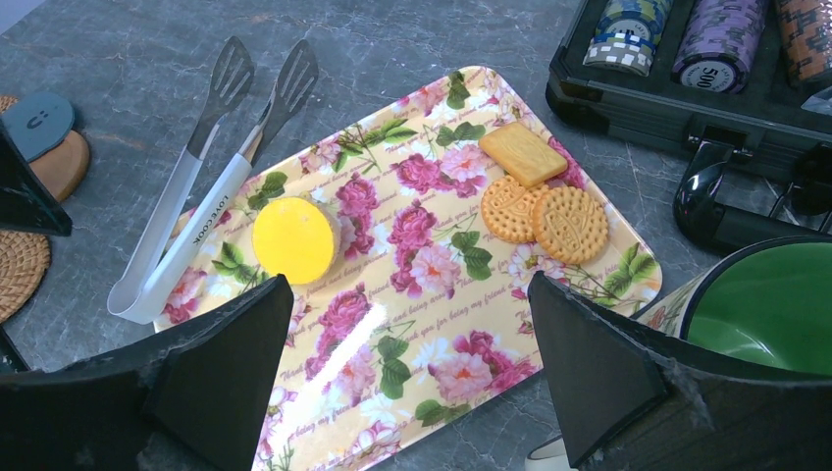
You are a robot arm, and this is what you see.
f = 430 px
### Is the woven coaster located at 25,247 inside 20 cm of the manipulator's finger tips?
no

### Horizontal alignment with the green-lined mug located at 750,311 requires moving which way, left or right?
right

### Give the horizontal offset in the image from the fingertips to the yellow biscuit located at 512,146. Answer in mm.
68 mm to the right

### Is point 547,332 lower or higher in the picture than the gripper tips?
lower

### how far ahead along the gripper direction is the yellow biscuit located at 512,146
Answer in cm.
14.7 cm

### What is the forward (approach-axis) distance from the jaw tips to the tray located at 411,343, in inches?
1.2 in

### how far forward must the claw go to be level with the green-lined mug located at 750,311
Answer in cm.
2.0 cm

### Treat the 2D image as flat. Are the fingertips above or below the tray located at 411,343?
above

